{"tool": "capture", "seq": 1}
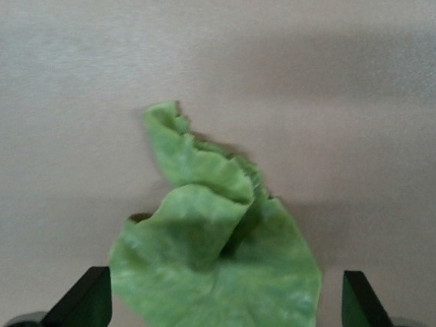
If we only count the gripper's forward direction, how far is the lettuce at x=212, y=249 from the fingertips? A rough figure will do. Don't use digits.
Three centimetres.
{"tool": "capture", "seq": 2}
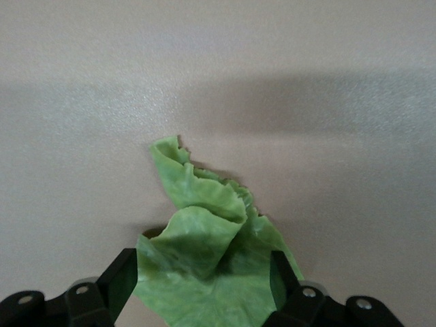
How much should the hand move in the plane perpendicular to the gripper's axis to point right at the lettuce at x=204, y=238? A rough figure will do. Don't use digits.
Right by zero centimetres, up by two centimetres.
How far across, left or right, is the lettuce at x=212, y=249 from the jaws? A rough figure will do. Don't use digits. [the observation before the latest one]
Left by one centimetre.
